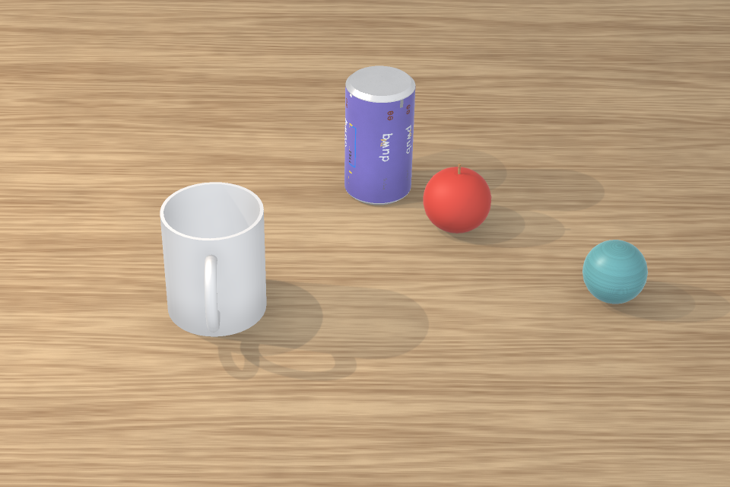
(1) How far back from the lens is the ball at [615, 272] in centimeters? Leave out the unit.
Solution: 121
(2) Estimate the distance from the camera to the point at [601, 370]. Measure in centimeters. Leave out the unit.
Solution: 118
(3) Could you estimate how far the mug at [214, 268] is from the camera in centimeters? Leave out the unit.
Solution: 114
(4) What depth does the camera see the point at [80, 468] at in centimeters? Leave out the unit.
Solution: 107
(5) distance camera the can at [379, 135]
Measure in centimeters. Leave out the unit.
Solution: 132
(6) Give the depth of the point at [406, 127] relative to the camera. Measure in centimeters. Leave out the unit.
Solution: 133
(7) Going by depth from the camera, is the point at [286, 351] the nearer one relative to the point at [691, 176]? (yes/no)
Solution: Yes.
(8) Tell me the distance from the viewpoint to the point at [198, 215]. Measure in centimeters. Leave out the unit.
Solution: 123
